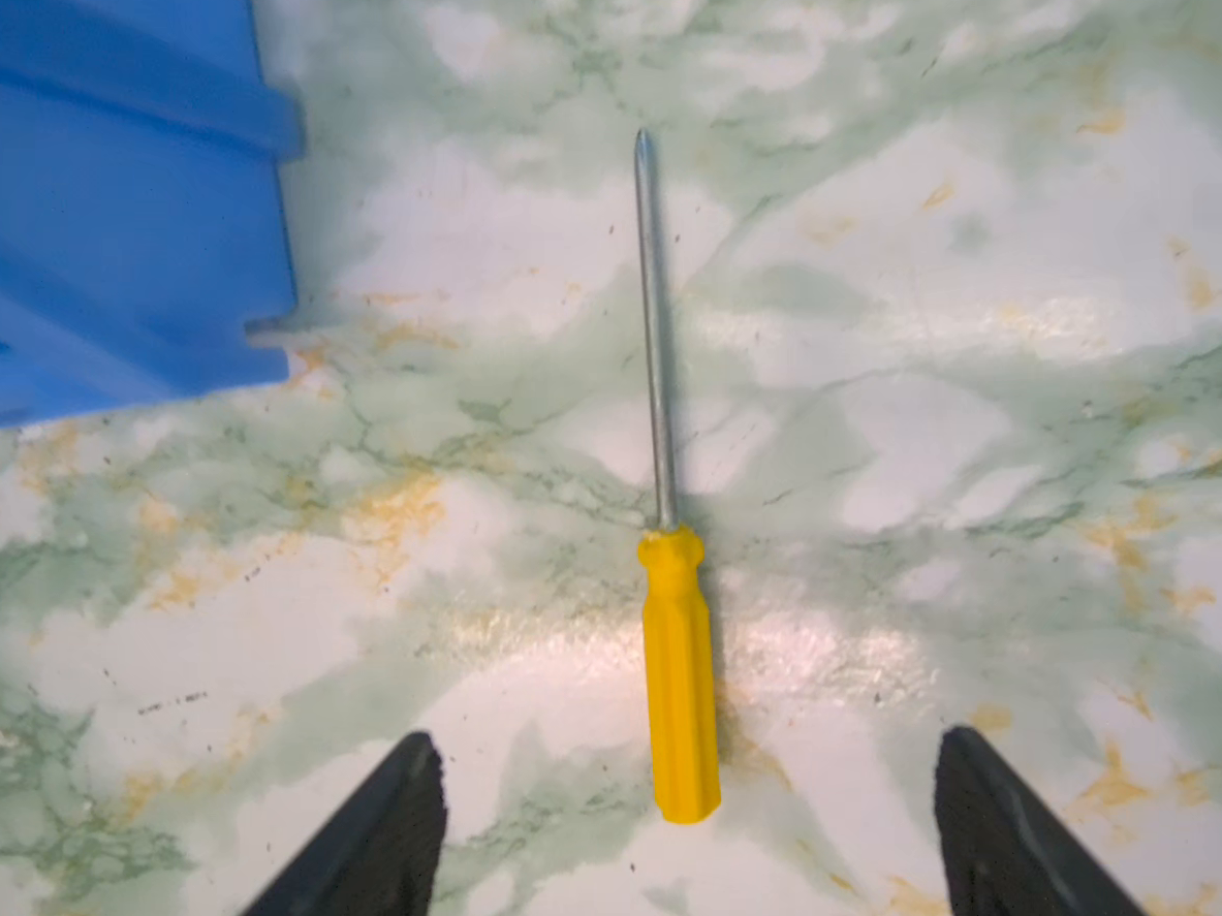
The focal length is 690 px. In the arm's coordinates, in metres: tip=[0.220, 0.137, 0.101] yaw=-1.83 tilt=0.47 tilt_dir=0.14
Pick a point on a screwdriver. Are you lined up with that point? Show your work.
Screwdriver: pixel (667, 550)
Where the gripper would land: (722, 557)
Error right in the picture ≈ -0.013 m
Error up in the picture ≈ 0.004 m
Picture right, in the arm's axes = (cos(yaw), sin(yaw)) = (cos(-1.83), sin(-1.83)) = (-0.256, -0.967)
Picture up, in the arm's axes = (-sin(yaw), cos(yaw)) = (0.967, -0.256)
Move = error right × picture right + error up × picture up = -0.013 × (-0.256, -0.967) + 0.004 × (0.967, -0.256) = (0.007, 0.012) m
Goal = tip + move = (0.220, 0.137) + (0.007, 0.012) = (0.227, 0.149) m
Distance to move = √(0.007² + 0.012²) = 0.014 m
Lined up (within 0.02 m)? 0.014 < 0.02, so yes
